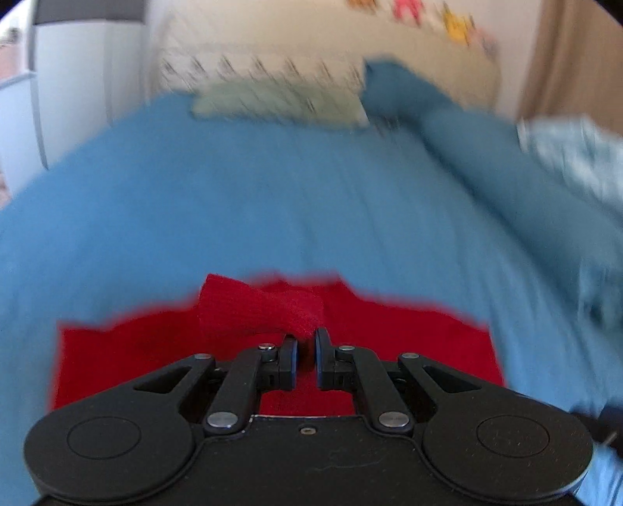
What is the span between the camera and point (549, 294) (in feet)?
1.362

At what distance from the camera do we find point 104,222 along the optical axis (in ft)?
1.237

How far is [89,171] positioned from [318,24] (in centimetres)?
115.0

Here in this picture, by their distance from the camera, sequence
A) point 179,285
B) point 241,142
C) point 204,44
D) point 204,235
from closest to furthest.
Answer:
point 179,285, point 204,235, point 241,142, point 204,44

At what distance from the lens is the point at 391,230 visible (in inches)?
18.88

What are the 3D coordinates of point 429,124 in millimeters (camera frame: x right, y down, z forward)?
(419, -508, 867)

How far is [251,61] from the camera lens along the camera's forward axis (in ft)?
3.394

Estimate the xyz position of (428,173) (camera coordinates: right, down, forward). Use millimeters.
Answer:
(324, -262, 720)

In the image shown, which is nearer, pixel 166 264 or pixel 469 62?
pixel 166 264

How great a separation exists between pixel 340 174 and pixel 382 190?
0.103 metres

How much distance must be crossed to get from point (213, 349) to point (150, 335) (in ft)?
0.243

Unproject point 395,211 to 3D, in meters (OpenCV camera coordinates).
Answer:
(0.163, -0.108, 0.531)

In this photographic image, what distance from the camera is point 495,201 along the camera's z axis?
57.4 cm

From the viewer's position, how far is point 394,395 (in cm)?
7.0

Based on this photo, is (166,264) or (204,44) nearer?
(166,264)

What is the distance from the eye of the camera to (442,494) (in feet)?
0.117

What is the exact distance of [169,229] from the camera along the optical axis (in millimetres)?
392

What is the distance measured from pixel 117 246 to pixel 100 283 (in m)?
0.074

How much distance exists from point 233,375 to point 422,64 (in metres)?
1.540

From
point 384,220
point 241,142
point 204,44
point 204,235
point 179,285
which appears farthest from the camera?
point 204,44

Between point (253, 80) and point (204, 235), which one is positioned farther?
point (253, 80)

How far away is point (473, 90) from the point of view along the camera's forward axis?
44.26 inches

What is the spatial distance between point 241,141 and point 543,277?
2.625ft
